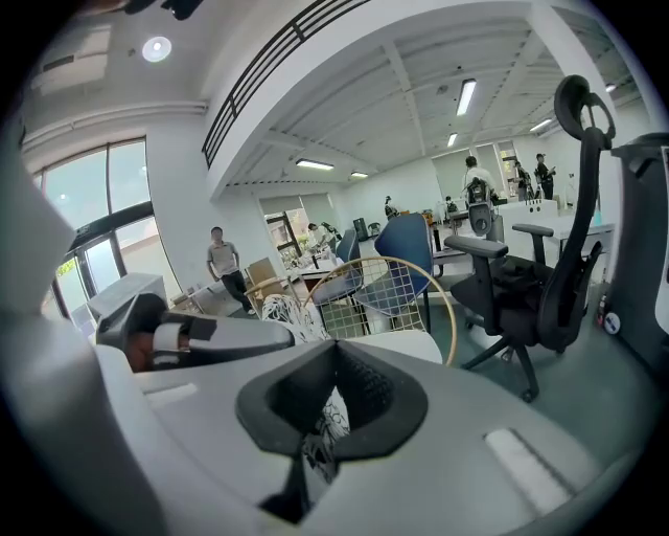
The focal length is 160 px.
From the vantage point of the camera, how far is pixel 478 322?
0.725 metres

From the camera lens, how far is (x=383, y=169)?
4.935 meters

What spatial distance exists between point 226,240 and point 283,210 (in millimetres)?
2004

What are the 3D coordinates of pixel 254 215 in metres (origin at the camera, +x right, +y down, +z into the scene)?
(-2.063, -1.235, 3.562)

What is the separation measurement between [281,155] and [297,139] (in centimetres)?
61.8

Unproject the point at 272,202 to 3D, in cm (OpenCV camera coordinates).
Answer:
(-185.6, -177.0, 412.9)

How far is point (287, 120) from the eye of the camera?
5.713 ft

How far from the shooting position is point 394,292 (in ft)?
2.971

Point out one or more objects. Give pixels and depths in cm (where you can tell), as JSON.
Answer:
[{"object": "chair", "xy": [402, 288]}, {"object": "cushion", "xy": [284, 313]}, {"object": "person", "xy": [222, 263], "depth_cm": 215.9}]

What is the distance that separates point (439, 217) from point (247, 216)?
5837 mm

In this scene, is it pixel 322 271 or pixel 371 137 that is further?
pixel 371 137

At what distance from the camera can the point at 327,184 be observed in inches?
225.86

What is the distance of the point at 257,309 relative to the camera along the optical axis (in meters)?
1.117

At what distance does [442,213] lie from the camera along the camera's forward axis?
461.0 cm

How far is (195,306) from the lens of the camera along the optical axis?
205.4 centimetres

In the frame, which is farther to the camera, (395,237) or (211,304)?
(211,304)

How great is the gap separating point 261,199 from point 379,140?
3404mm

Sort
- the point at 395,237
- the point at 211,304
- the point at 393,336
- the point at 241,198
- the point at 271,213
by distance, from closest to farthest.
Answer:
the point at 393,336, the point at 395,237, the point at 211,304, the point at 241,198, the point at 271,213
